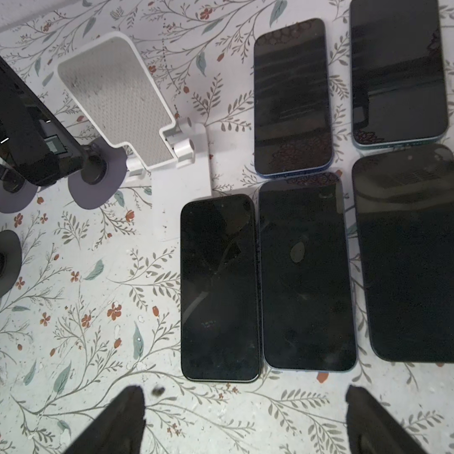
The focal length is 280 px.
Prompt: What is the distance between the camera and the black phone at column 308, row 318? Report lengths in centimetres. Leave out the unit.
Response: 21.9

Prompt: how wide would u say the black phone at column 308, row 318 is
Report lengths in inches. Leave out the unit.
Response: 2.8

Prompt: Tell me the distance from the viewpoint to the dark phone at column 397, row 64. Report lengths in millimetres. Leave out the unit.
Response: 240

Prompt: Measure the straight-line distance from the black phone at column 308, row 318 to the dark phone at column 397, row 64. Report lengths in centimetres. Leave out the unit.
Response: 21.4

